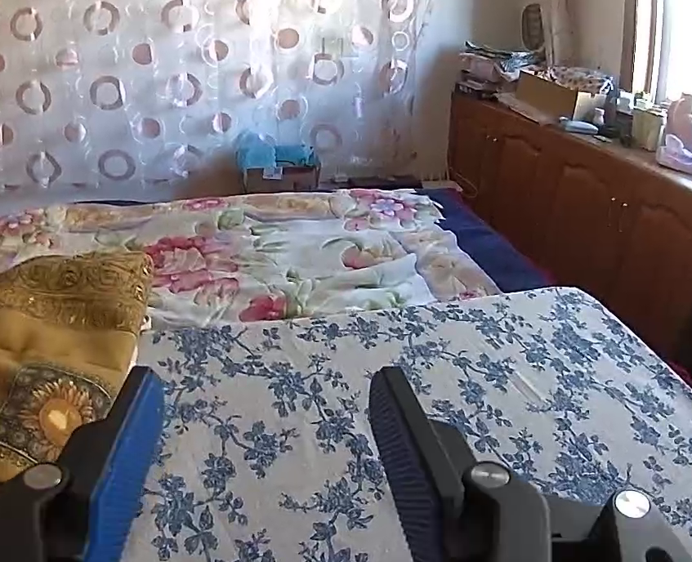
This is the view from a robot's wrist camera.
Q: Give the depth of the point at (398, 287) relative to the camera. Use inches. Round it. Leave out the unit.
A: 44
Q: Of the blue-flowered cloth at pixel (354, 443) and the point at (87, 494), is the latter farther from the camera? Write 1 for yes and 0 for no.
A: 0
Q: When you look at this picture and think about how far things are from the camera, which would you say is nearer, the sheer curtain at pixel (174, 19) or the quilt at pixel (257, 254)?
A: quilt
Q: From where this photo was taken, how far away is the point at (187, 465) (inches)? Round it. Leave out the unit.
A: 13
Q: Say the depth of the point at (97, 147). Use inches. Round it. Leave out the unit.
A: 71
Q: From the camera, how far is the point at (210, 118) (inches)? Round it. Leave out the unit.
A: 76
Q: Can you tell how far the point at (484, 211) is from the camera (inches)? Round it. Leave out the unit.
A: 86
